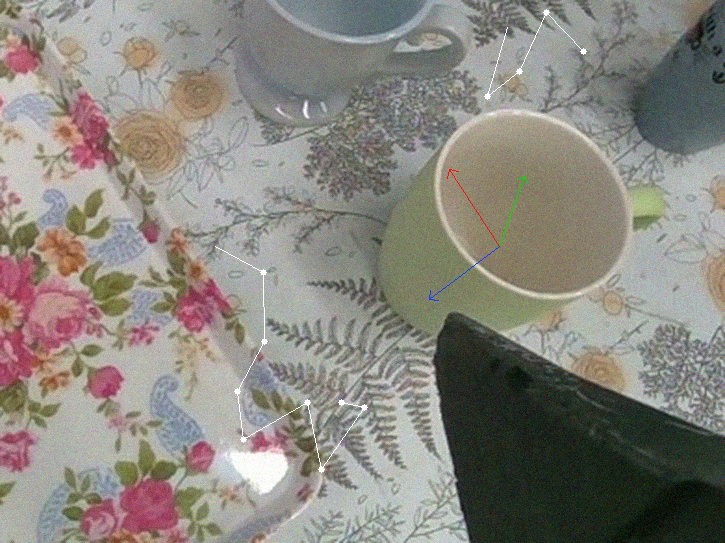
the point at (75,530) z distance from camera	327 millimetres
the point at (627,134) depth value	487 millimetres
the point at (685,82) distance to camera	441 millimetres
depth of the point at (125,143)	392 millimetres
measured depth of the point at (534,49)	489 millimetres
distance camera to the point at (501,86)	473 millimetres
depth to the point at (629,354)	439 millimetres
